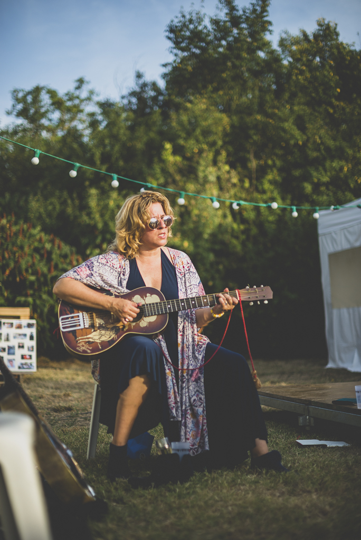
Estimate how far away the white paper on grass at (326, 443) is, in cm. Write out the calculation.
Endpoints: (296, 443), (348, 443)
Actual span: about 31.1 cm
Apparent span = 348 - 296 = 52 px
Focal length: about 420 px
Depth = focal length * actual span / apparent span = 420 * 31.1 / 52 = 251.2 cm
